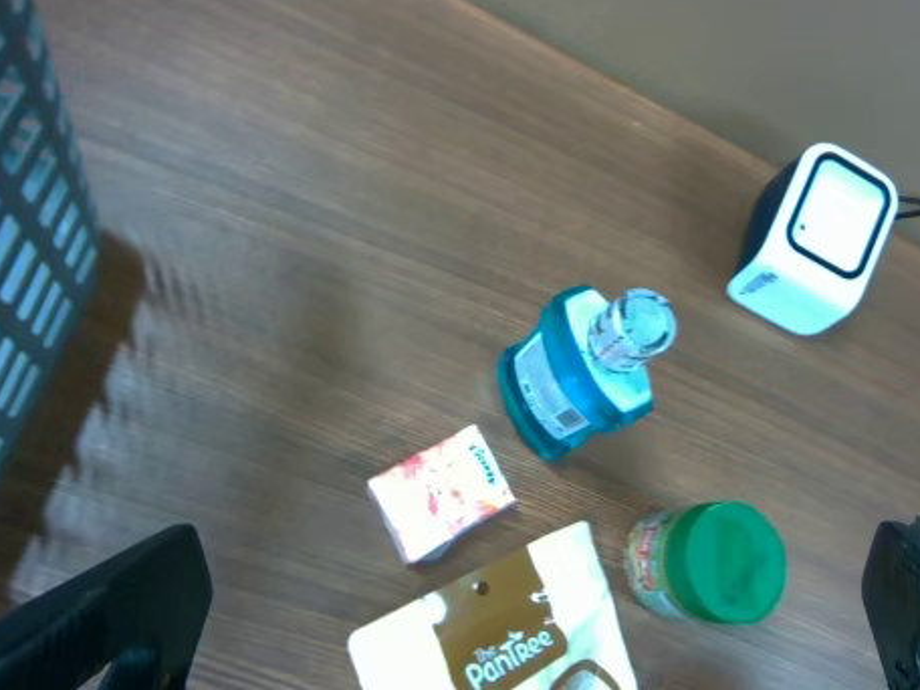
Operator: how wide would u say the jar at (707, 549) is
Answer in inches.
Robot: approx. 2.4 in
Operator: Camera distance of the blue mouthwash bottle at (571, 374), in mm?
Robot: approx. 330 mm
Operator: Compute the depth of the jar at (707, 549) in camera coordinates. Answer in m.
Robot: approx. 0.360 m
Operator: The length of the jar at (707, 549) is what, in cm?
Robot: approx. 9.7 cm
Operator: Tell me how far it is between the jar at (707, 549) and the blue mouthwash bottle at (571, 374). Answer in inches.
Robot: approx. 5.1 in
